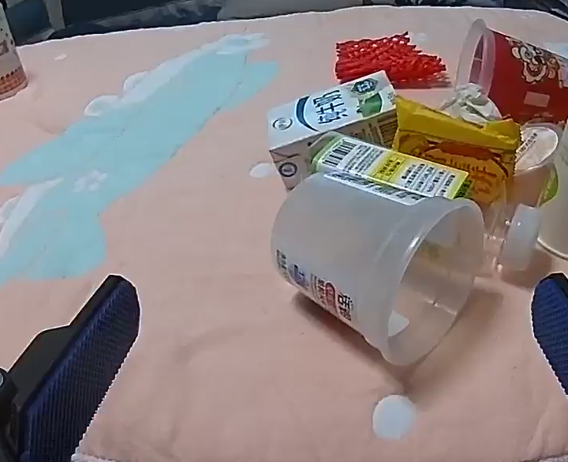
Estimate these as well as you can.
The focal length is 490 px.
depth of pixel (x=120, y=426): 9.6 inches
pixel (x=560, y=431) camera distance: 8.1 inches
deeper of pixel (x=335, y=57) and pixel (x=477, y=225): Pixel (x=335, y=57)
camera depth of pixel (x=185, y=16): 76.7 inches
pixel (x=461, y=267) camera range: 10.6 inches
true distance pixel (x=335, y=57) to pixel (x=560, y=431): 20.0 inches
